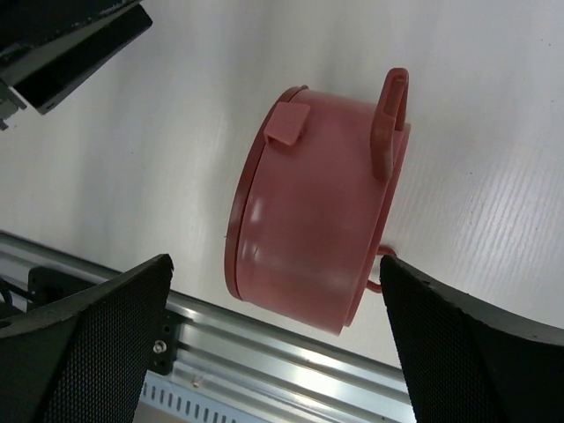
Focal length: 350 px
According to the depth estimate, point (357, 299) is 17.1cm from the camera.
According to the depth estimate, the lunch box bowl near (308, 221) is 16.1cm from the camera.
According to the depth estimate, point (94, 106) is 35.6cm from the camera.
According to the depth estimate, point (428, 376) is 10.2cm from the camera.
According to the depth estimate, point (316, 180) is 15.9cm from the camera.
